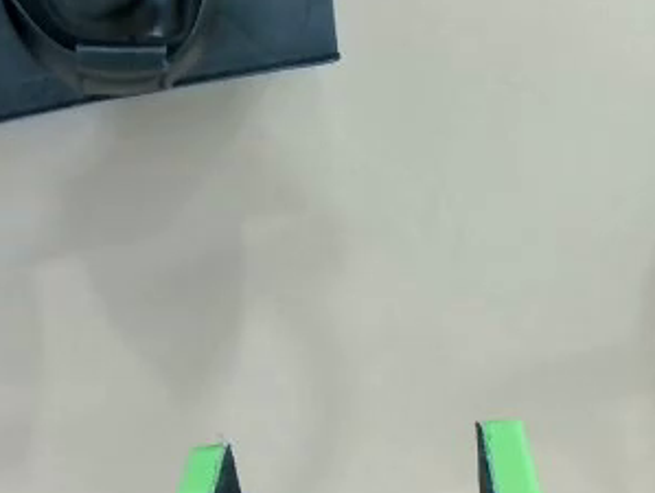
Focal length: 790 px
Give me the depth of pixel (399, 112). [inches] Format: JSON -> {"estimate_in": 15.0}
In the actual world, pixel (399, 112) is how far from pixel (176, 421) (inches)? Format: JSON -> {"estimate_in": 7.3}
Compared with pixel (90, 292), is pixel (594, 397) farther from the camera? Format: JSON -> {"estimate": true}
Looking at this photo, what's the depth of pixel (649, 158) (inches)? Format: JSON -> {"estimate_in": 16.3}
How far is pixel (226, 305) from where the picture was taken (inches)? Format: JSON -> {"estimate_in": 14.8}
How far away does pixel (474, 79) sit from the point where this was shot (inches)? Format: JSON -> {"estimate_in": 15.2}
